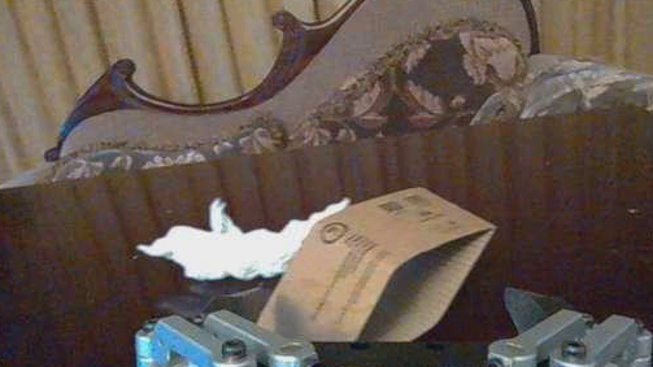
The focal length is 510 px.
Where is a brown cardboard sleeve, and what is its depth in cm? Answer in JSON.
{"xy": [387, 263], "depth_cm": 20.7}
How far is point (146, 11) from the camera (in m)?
2.111
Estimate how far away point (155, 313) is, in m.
0.270
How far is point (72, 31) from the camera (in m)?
2.135
